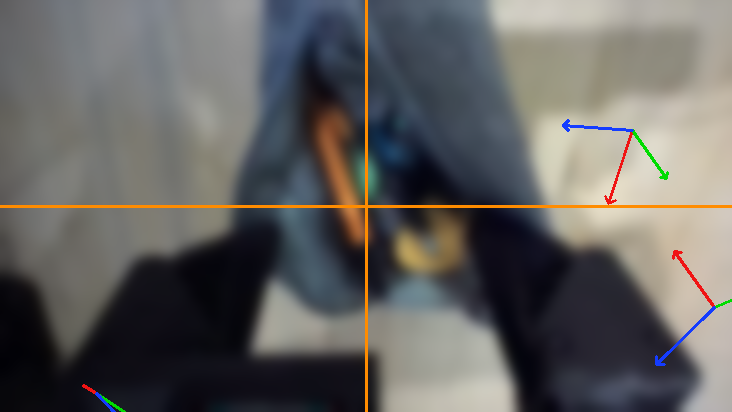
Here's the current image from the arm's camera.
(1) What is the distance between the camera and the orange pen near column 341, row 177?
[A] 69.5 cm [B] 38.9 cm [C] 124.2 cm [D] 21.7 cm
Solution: [D] 21.7 cm
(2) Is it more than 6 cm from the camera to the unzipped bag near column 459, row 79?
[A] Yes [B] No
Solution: [A] Yes
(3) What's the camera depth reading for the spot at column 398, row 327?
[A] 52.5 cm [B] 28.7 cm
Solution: [B] 28.7 cm
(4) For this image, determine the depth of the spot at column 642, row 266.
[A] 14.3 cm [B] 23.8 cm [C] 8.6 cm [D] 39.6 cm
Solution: [B] 23.8 cm
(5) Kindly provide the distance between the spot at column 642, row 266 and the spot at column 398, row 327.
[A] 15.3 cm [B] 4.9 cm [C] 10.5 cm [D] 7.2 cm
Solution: [A] 15.3 cm
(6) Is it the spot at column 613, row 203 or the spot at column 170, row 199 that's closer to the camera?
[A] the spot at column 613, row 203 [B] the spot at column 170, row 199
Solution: [A] the spot at column 613, row 203
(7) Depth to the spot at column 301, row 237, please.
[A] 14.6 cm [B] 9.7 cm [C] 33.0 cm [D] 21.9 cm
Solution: [D] 21.9 cm
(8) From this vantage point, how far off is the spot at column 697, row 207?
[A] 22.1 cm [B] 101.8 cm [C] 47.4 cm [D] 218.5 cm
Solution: [A] 22.1 cm
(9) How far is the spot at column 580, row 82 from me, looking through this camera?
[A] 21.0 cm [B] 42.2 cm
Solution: [A] 21.0 cm
